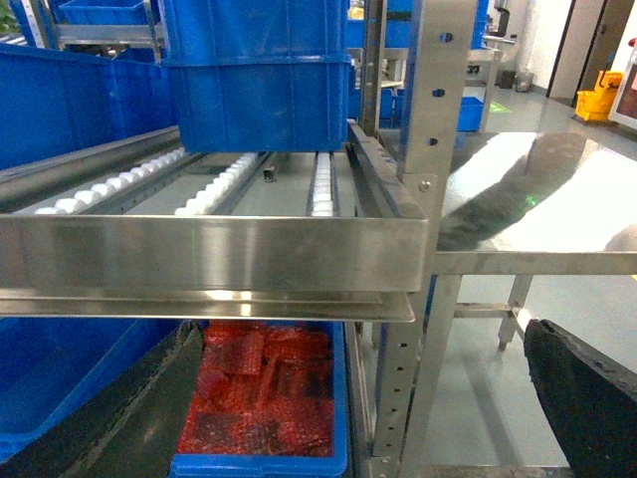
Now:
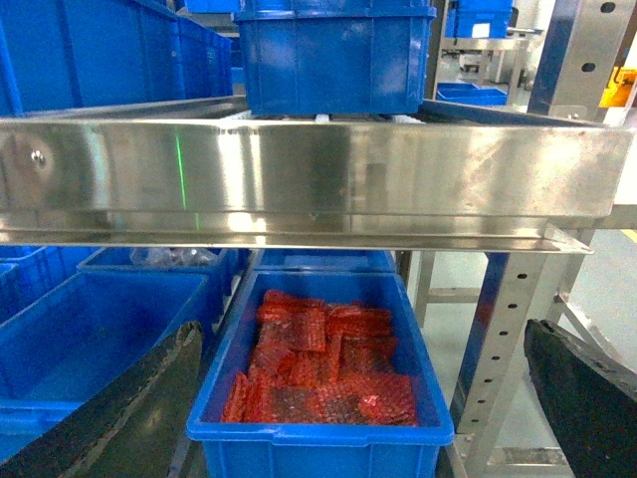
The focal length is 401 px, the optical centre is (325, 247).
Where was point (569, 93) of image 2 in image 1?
[420, 163]
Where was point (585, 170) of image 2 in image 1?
[389, 254]
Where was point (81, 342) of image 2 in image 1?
[34, 364]
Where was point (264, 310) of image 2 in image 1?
[208, 332]
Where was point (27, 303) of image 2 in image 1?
out of view
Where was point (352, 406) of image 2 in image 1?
[270, 432]
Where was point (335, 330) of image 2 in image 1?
[273, 353]
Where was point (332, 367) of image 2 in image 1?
[262, 391]
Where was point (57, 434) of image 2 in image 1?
on the gripper
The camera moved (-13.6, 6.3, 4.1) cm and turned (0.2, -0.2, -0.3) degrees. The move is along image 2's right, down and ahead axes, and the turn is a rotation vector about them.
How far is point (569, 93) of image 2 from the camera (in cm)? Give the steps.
Match in image 1: (420, 163)
Lens distortion: small
With the camera's turn undone = (420, 163) rotated by (-0.2, 0.2, 0.3) degrees = (422, 165)
Parallax in x = 422 - 569 = -147 px
Pixels from centre = 422 - 325 = 97 px
Depth = (focal length · move right - pixels from centre · move ahead) / parallax = (401 · (-13.6) - 97 · 4.1) / (-147) = (-5453.6 - 397.7) / (-147) = -5851.3 / (-147) = 39.8 cm
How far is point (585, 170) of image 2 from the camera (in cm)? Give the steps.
Match in image 1: (389, 254)
Lens distortion: small
With the camera's turn undone = (389, 254) rotated by (-0.2, 0.2, 0.3) degrees = (390, 256)
Parallax in x = 390 - 585 = -195 px
Pixels from centre = 390 - 325 = 65 px
Depth = (focal length · move right - pixels from centre · move ahead) / parallax = (401 · (-13.6) - 65 · 4.1) / (-195) = (-5453.6 - 266.5) / (-195) = -5720.1 / (-195) = 29.3 cm
